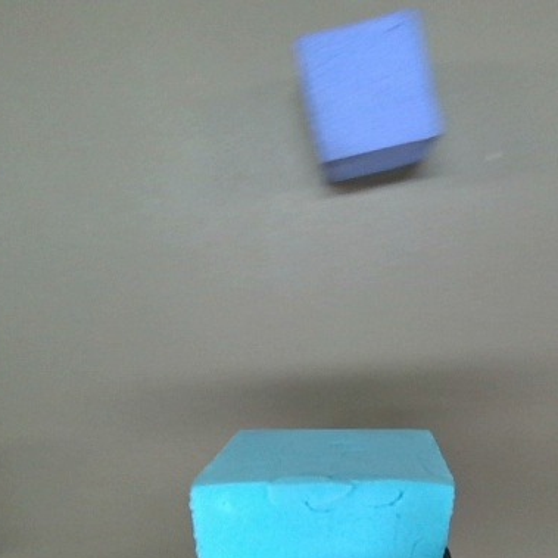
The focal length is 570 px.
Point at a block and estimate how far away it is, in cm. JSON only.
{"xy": [368, 92], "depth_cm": 26.9}
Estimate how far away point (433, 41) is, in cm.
32.4
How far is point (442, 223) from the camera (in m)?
0.338
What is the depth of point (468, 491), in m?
0.361
